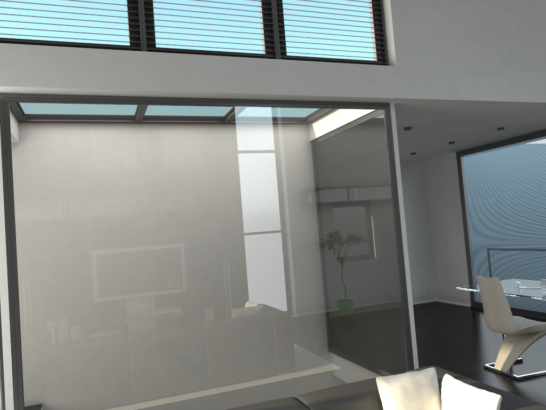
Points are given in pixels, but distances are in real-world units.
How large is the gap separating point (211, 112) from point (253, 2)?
1058mm

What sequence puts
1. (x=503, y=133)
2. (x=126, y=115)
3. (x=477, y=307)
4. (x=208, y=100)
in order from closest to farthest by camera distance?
1. (x=126, y=115)
2. (x=208, y=100)
3. (x=503, y=133)
4. (x=477, y=307)

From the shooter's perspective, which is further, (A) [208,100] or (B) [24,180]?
(A) [208,100]

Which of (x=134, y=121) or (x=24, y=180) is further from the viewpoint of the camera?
(x=134, y=121)

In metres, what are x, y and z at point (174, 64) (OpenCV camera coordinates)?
(-0.75, -1.08, 3.63)

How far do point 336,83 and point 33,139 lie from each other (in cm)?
245

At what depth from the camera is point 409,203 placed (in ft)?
29.4

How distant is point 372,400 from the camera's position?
2.58 meters

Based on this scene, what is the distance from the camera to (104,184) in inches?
139

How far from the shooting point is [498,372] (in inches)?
185

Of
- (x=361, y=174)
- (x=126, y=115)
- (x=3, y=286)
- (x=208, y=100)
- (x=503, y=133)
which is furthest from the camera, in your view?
(x=503, y=133)

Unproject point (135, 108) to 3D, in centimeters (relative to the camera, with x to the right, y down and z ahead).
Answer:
(-106, -75, 365)

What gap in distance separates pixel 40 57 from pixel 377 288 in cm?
328

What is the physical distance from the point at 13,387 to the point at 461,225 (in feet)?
23.7

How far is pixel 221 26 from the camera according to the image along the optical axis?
3.96 metres

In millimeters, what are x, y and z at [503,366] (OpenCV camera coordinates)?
(2277, 1593, 4670)

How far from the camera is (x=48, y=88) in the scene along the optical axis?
131 inches

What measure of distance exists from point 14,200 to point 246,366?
213 centimetres

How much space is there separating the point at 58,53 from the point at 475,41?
3829 mm

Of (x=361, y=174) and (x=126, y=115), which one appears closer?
(x=126, y=115)

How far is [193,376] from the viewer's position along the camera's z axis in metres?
3.65

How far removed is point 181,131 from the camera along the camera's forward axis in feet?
12.3

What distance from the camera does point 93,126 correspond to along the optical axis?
353 cm
